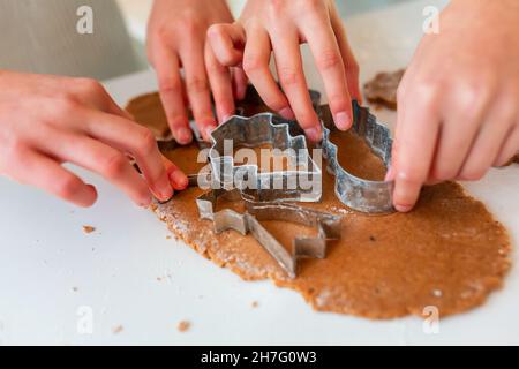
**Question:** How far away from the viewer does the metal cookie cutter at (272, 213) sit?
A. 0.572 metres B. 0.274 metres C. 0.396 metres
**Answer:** C

